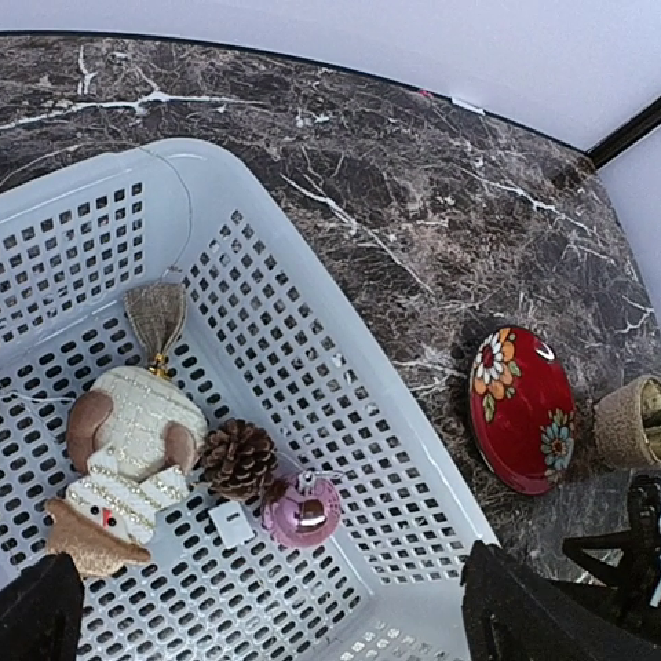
Q: Robot, how far forward along the tool axis is the white perforated basket at pixel column 288, row 343 from your fingertips?
[1] 35.1 centimeters
[2] 17.7 centimeters
[3] 8.9 centimeters
A: [2] 17.7 centimeters
Q: What lateral offset do the fingertips have to make up to be aligned with the white perforated basket at pixel column 288, row 343? Measure in centimetres.
A: 1.1 centimeters to the right
